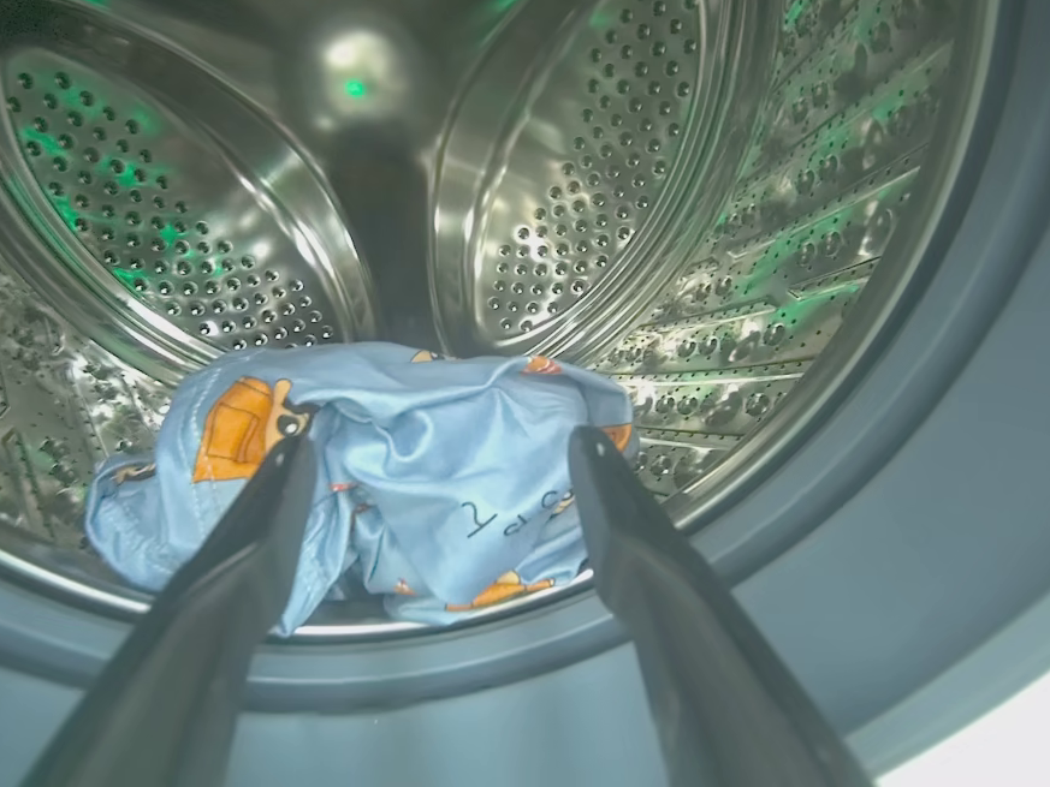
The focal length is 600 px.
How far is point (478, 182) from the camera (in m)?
0.403
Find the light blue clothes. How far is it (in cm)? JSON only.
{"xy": [410, 487], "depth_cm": 17.8}
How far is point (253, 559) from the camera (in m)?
0.079
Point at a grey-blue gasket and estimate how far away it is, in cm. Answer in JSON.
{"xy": [1012, 403], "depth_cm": 11.7}
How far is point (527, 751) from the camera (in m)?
0.165
